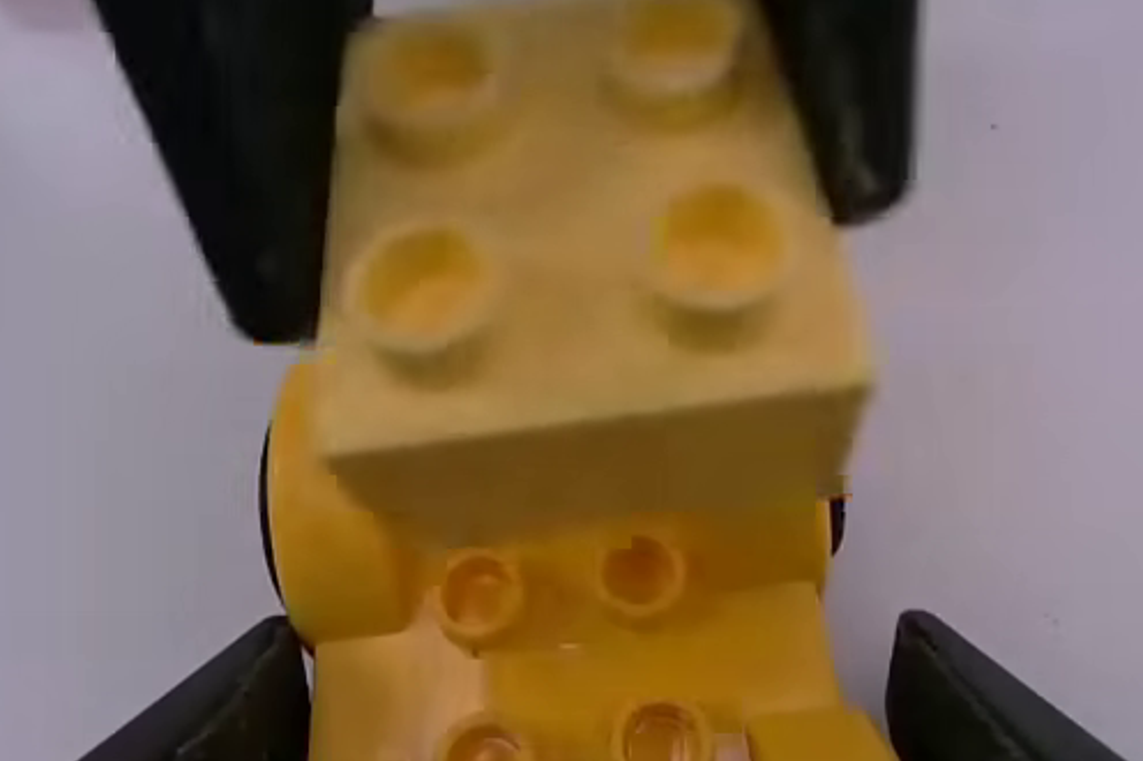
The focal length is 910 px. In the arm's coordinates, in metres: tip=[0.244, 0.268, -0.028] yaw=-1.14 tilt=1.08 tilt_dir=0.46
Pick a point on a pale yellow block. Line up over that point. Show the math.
Pale yellow block: pixel (593, 321)
Spot straight below the gripper: (603, 669)
Error right in the image ~ 0.003 m
Error up in the image ~ 0.005 m
Image right, in the arm's axes = (cos(yaw), sin(yaw)) = (cos(-1.14), sin(-1.14)) = (0.418, -0.909)
Image up, in the arm's axes = (-sin(yaw), cos(yaw)) = (0.909, 0.418)
Move = error right * image right + error up * image up = 0.003 * (0.418, -0.909) + 0.005 * (0.909, 0.418) = (0.006, -0.001) m
Goal = tip + move = (0.244, 0.268) + (0.006, -0.001) = (0.250, 0.267) m
Distance to move = sqrt(0.006**2 + (-0.001)**2) = 0.006 m
Lined up before the move (within 0.02 m)? 0.006 < 0.02, so yes
